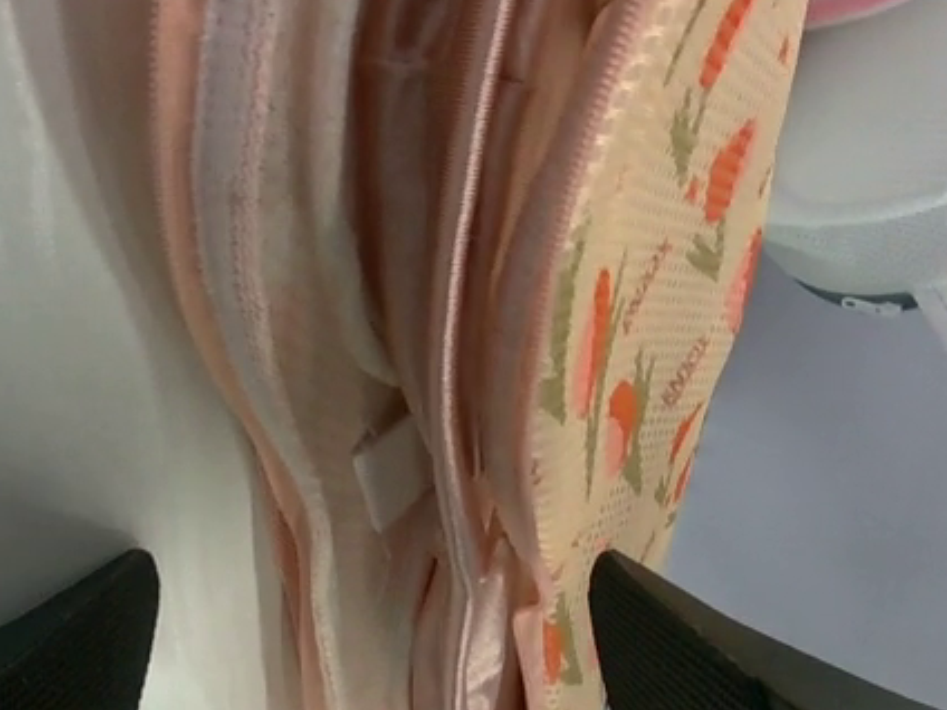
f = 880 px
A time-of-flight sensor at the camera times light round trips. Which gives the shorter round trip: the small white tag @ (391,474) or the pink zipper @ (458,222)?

the pink zipper

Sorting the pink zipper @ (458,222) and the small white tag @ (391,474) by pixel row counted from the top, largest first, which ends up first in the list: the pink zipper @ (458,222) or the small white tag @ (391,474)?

the small white tag

